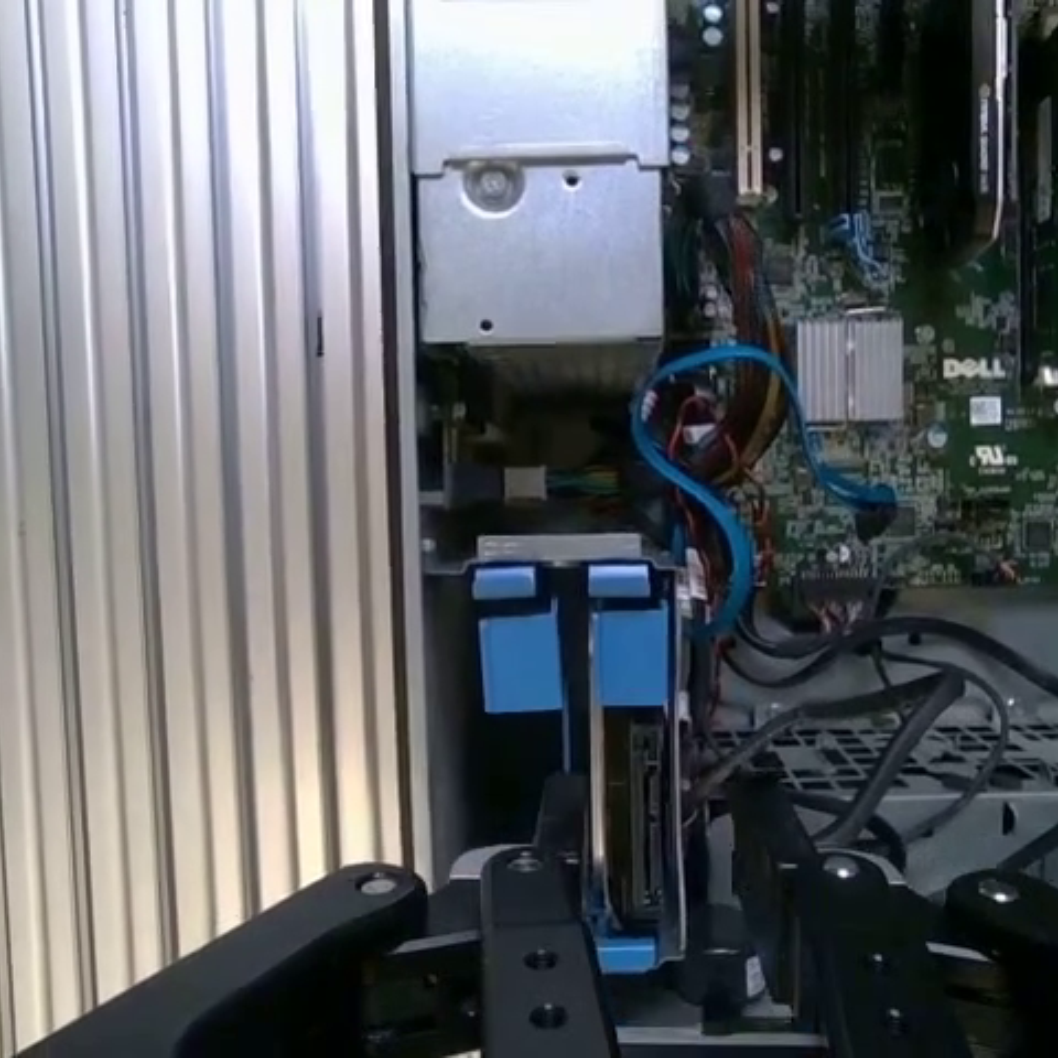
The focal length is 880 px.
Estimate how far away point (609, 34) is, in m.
0.218
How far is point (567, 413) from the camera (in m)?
0.367
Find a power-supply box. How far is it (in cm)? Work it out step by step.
Pixel: (538, 199)
Edge pixels: (415, 195), (662, 195)
Apparent span = 662 - 415 = 247 px
Actual span: about 6.3 cm
Depth = focal length * actual span / apparent span = 880 * 6.3 / 247 = 22.4 cm
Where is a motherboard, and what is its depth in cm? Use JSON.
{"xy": [1032, 331], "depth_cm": 35.6}
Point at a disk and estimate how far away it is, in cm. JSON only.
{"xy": [640, 818], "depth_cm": 24.4}
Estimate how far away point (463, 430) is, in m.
0.256
